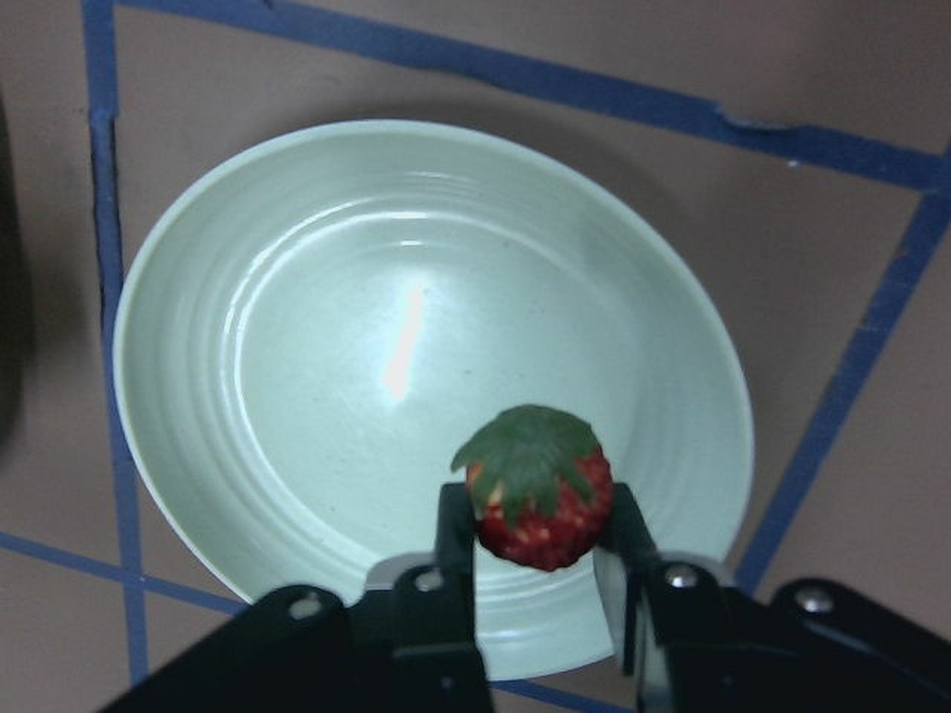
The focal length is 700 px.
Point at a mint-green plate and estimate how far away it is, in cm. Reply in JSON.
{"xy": [329, 372], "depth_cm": 22.8}
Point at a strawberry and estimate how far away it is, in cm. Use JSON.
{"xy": [534, 487], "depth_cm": 12.7}
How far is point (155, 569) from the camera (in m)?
0.297
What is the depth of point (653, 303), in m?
0.191
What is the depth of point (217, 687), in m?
0.088
